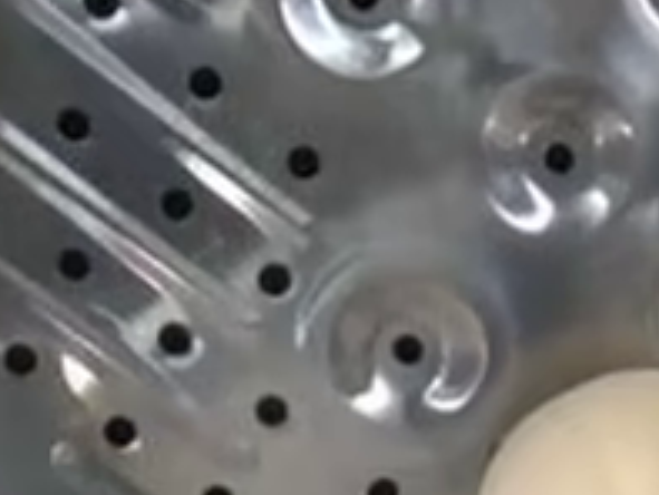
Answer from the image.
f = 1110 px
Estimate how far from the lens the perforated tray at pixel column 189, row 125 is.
0.240 metres
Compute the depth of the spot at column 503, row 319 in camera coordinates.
0.237 metres
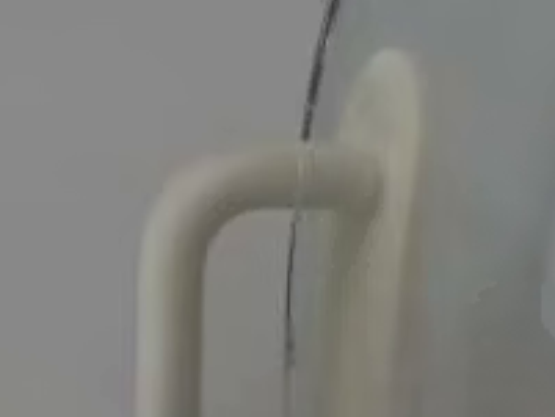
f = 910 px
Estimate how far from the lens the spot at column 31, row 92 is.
0.512 metres
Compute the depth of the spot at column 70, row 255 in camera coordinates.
0.565 metres
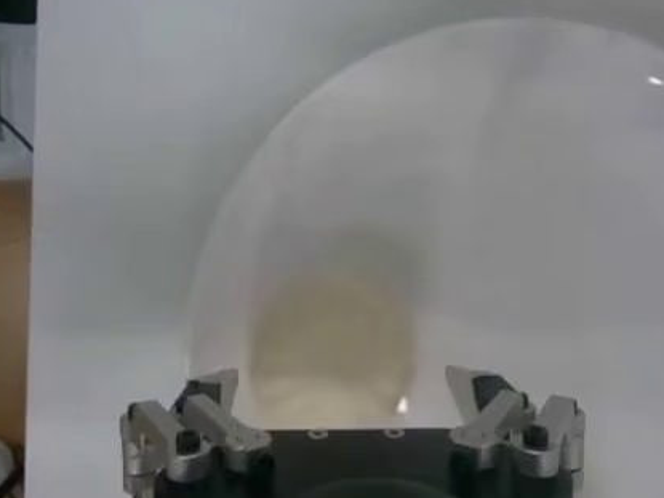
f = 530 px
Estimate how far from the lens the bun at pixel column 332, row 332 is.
0.266 metres
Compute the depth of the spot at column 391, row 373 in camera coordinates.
0.269 metres
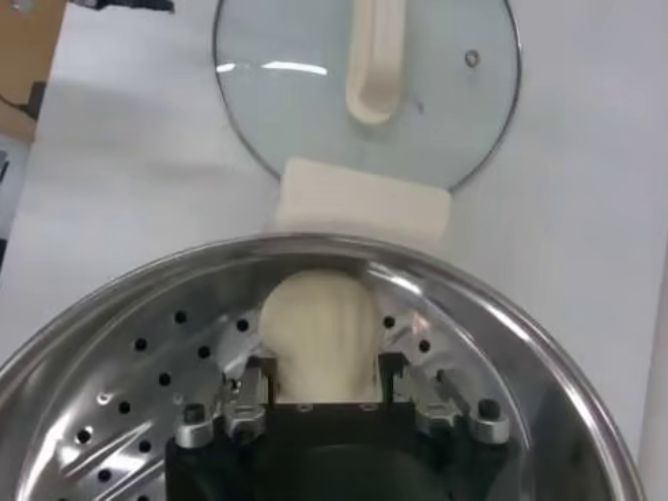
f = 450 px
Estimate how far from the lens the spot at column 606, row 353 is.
0.430 metres
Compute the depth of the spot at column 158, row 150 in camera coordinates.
0.384 metres
